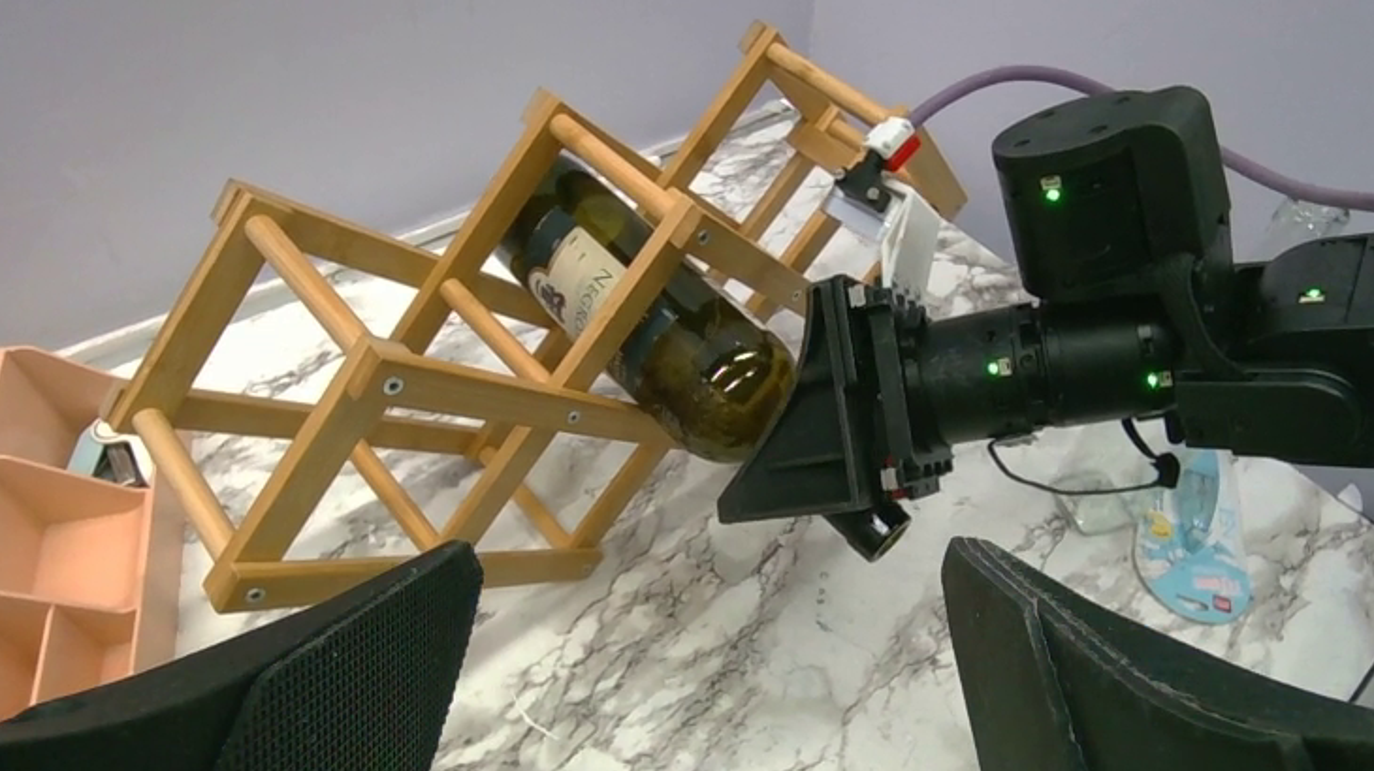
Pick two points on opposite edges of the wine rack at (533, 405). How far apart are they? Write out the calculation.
Real size ≈ 22.2 cm
Opposite edges: (481, 199), (592, 568)
Size in the image = √((592 - 481)² + (568 - 199)²) = 385 px
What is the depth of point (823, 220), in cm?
44.8
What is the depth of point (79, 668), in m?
0.408
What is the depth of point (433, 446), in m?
0.526
